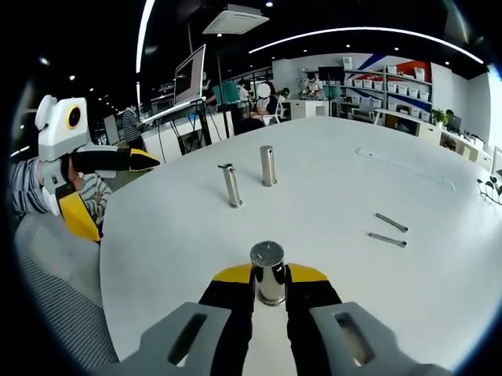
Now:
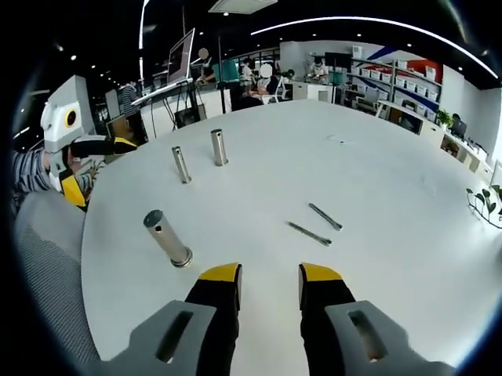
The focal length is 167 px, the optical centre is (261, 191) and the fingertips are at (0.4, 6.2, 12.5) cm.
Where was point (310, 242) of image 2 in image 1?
[391, 247]
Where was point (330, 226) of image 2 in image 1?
[398, 230]
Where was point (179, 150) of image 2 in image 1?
[231, 168]
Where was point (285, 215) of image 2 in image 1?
[359, 227]
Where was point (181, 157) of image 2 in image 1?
[233, 176]
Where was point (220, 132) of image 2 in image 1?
[271, 149]
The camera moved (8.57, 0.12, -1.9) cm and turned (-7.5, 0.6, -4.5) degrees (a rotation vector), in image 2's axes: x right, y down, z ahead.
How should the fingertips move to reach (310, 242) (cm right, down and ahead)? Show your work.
In image 1: (391, 247)
Lens distortion: too large to triangulate
Estimated depth: about 16.4 cm
Right of the camera: about 5.2 cm
Down from the camera: about 5.3 cm
Offset = (right, down, depth) - fingertips = (5.2, 5.3, 16.4) - (0.4, 6.2, 12.5) = (4.8, -0.9, 3.9) cm
If I closed now, would that point be between the fingertips? no
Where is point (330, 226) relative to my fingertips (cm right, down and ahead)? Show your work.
In image 1: (398, 230)
Lens distortion: too large to triangulate
Estimated depth: about 17.7 cm
Right of the camera: about 7.9 cm
Down from the camera: about 4.0 cm
Offset = (right, down, depth) - fingertips = (7.9, 4.0, 17.7) - (0.4, 6.2, 12.5) = (7.5, -2.2, 5.2) cm
If I closed now, would that point be between the fingertips? no
